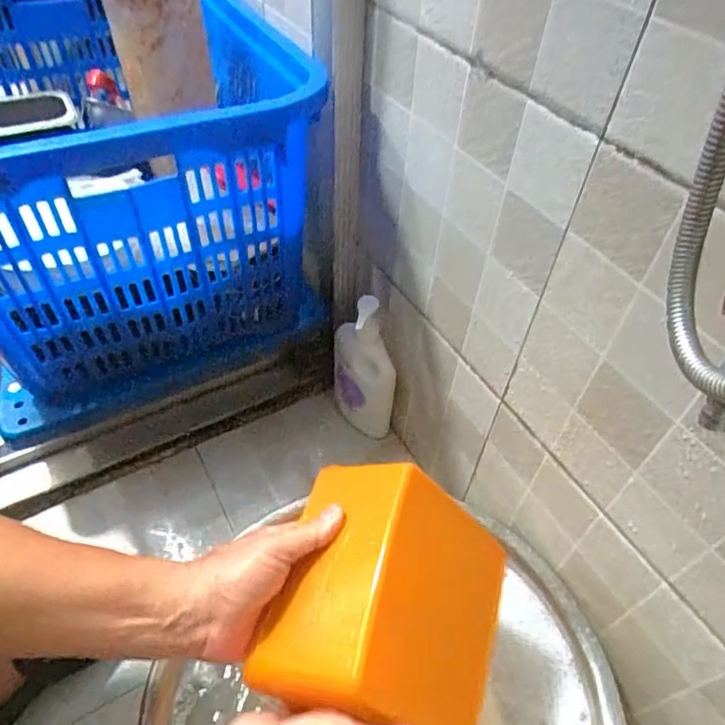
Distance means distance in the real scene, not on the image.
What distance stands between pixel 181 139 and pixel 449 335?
1.144ft

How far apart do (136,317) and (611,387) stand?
50.5 centimetres

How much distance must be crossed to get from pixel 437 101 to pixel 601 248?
0.218 m

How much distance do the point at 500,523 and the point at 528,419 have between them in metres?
0.158

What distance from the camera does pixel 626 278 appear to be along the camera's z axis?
15.99 inches

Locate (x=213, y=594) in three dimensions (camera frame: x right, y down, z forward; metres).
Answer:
(-0.102, 0.159, 0.379)

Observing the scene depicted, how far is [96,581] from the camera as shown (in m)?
0.357

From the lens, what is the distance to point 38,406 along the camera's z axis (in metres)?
0.697

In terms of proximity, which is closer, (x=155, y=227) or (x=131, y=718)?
(x=155, y=227)

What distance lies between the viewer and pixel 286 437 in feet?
2.911

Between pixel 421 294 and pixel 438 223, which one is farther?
pixel 421 294

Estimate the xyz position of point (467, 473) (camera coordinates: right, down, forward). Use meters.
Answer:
(0.140, 0.148, 0.740)

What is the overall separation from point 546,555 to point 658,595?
135 millimetres

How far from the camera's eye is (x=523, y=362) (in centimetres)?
54.2

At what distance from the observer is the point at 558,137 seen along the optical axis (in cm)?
42.1

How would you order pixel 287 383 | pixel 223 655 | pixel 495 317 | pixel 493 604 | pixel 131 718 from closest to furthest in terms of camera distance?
pixel 223 655 → pixel 493 604 → pixel 495 317 → pixel 131 718 → pixel 287 383

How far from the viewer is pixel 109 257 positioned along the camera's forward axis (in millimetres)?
587

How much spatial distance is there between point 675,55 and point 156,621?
48.6 cm

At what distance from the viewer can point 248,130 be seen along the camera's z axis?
1.790ft

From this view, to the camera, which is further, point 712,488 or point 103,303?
point 103,303

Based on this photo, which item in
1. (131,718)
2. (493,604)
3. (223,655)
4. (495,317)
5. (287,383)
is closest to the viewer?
(223,655)

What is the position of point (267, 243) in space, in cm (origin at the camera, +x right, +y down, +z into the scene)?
(-11.3, -14.2, 66.0)

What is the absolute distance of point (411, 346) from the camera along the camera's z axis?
0.755 metres
